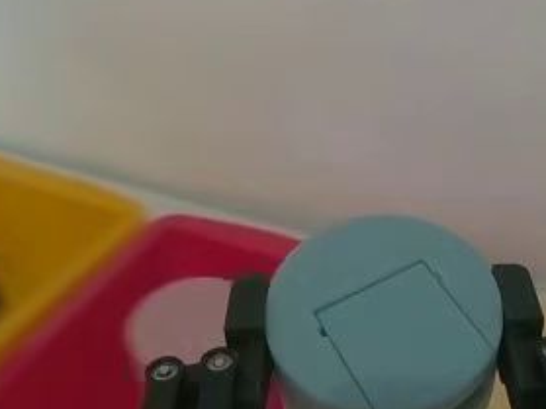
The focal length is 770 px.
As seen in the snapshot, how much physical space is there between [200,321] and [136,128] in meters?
0.242

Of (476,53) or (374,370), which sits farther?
(476,53)

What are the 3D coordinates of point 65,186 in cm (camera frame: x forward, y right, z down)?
(43.3, -11.2, -1.0)

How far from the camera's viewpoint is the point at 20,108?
1.908 feet

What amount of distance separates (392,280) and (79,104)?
425mm

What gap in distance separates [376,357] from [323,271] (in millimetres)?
22

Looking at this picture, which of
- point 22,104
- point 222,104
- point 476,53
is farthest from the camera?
point 22,104

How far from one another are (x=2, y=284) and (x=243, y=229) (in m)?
0.177

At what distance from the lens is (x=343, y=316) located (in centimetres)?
15.8

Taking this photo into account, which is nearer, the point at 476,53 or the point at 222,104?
the point at 476,53

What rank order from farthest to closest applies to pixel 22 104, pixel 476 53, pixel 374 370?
pixel 22 104 > pixel 476 53 > pixel 374 370

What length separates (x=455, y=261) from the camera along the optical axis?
6.33 inches

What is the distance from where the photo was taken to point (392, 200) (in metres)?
0.445

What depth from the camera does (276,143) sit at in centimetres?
46.7

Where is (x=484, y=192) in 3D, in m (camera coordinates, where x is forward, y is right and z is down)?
(0.409, 0.115, -0.006)

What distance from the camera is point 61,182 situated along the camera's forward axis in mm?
437

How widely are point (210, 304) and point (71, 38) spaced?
0.263 metres

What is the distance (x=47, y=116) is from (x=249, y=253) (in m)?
0.267

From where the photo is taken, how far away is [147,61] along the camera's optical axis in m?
0.485

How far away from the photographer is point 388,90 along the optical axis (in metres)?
0.403

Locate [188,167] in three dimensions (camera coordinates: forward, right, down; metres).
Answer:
(0.519, -0.055, -0.025)

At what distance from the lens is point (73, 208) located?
0.427m

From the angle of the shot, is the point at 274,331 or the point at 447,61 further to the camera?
the point at 447,61
